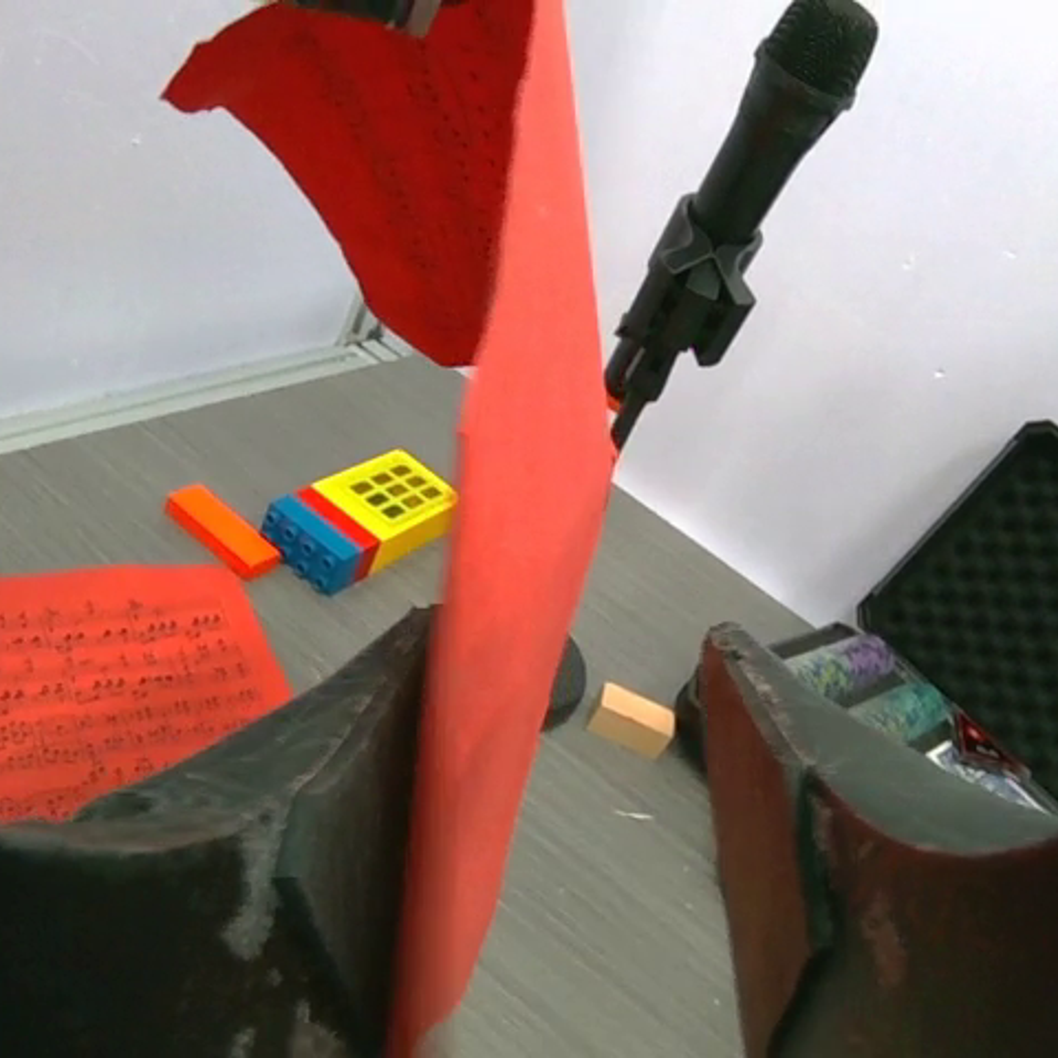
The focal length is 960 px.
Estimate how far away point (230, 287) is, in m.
0.782
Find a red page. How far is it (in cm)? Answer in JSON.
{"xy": [9, 693], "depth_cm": 44.8}
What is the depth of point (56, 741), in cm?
44.0
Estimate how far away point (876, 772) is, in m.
0.086
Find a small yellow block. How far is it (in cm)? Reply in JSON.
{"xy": [633, 721], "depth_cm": 59.5}
